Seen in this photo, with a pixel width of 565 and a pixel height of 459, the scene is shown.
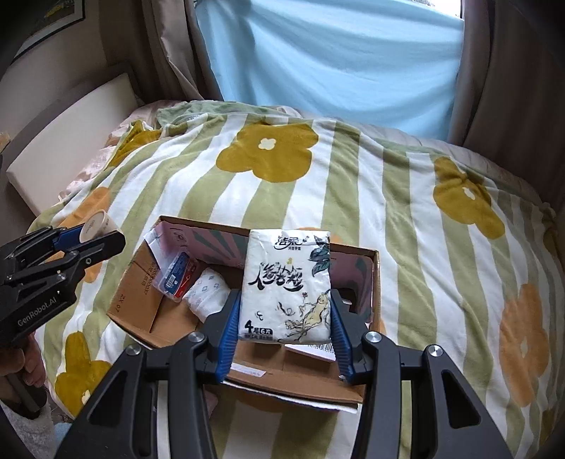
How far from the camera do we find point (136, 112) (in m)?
0.748

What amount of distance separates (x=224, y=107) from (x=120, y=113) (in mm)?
553

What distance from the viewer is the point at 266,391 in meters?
0.148

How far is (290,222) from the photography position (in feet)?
1.177

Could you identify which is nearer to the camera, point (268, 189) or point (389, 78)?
point (268, 189)

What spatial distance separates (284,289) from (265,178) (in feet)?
1.218

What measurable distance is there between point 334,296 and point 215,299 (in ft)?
0.666

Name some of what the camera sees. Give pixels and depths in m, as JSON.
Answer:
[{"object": "cup", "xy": [97, 226], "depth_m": 0.133}, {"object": "white tissue pack", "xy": [286, 286], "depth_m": 0.106}, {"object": "blue-and-red packet", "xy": [176, 277], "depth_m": 0.288}]

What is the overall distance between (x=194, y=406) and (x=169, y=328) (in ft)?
0.869

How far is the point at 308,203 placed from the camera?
0.388 m

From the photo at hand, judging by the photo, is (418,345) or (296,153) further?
(296,153)

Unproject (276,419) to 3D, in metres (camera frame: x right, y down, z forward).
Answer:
(-0.008, 0.240, 0.212)

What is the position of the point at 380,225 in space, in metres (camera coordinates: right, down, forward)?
(0.180, -0.021, 0.369)

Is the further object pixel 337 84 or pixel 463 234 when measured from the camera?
pixel 337 84

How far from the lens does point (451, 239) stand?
0.332 meters

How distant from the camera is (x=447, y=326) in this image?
9.63 inches

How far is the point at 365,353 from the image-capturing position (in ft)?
0.235

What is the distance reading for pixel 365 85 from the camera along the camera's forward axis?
679 millimetres
